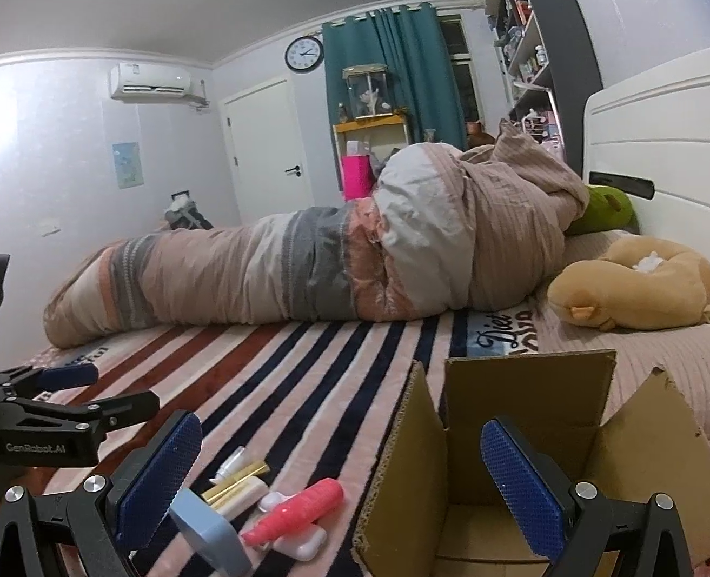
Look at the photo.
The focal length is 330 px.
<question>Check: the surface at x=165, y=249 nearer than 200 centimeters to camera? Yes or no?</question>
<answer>Yes.</answer>
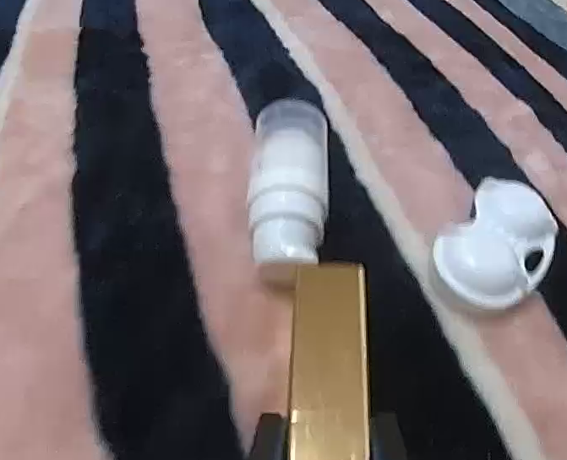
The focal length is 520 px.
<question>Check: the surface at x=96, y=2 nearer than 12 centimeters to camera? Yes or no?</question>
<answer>No.</answer>
